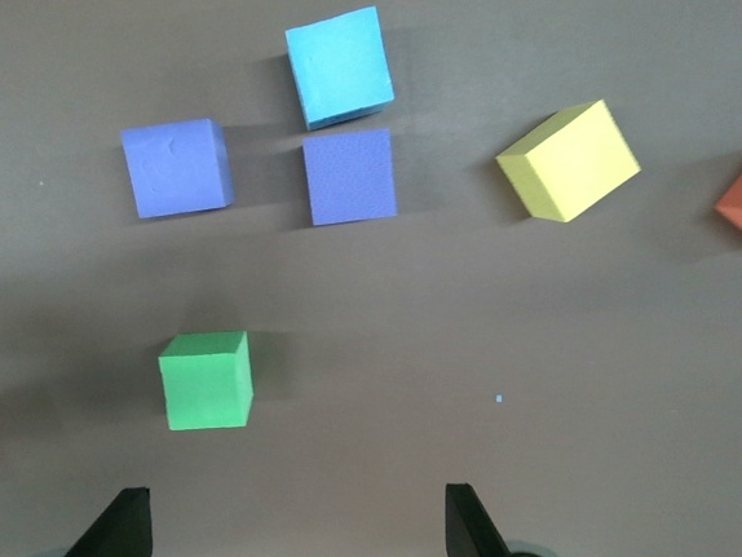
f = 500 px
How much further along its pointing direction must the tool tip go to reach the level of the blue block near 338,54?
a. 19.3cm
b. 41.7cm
a. 19.3cm
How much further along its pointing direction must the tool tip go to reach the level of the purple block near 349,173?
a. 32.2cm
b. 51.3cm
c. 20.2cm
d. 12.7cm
c. 20.2cm
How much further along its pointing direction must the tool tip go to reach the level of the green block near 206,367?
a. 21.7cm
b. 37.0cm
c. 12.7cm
a. 21.7cm
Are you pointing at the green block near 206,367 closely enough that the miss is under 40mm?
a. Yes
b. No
b. No
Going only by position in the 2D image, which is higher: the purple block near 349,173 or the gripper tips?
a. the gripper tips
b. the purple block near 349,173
b. the purple block near 349,173
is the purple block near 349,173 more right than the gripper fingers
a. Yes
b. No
a. Yes
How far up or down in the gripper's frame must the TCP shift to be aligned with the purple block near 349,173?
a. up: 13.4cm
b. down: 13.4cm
a. up: 13.4cm
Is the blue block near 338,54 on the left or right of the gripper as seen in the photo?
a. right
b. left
a. right
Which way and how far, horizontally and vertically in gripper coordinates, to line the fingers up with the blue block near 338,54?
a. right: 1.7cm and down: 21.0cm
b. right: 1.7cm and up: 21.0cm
b. right: 1.7cm and up: 21.0cm
